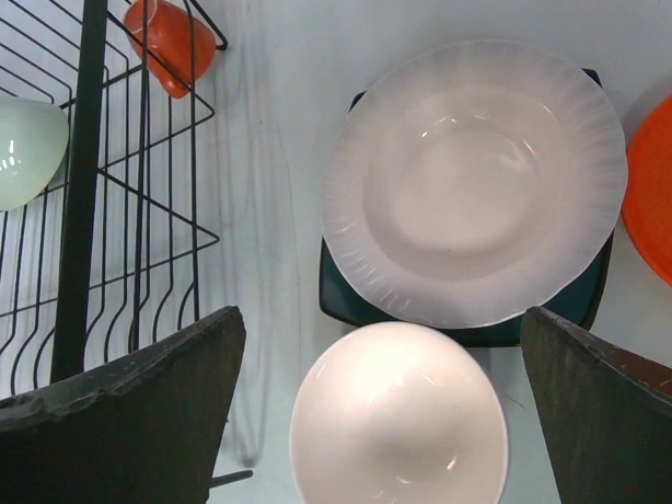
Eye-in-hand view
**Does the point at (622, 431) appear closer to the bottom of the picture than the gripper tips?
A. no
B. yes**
B. yes

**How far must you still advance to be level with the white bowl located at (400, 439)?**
2.0 cm.

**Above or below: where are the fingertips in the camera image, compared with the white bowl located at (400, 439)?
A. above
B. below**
A. above

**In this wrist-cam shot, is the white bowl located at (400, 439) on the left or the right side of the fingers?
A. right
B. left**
A. right

